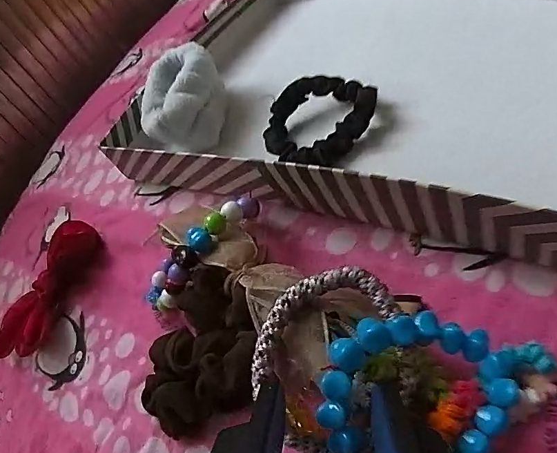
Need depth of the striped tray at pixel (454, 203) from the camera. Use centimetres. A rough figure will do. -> Approximately 13 cm
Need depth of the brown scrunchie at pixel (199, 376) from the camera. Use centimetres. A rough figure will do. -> Approximately 16 cm
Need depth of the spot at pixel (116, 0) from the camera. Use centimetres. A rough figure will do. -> Approximately 58 cm
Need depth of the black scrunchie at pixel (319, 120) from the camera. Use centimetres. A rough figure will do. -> Approximately 24 cm
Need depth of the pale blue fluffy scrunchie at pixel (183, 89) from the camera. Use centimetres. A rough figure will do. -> Approximately 25 cm
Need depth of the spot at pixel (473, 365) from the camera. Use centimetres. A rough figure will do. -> Approximately 13 cm
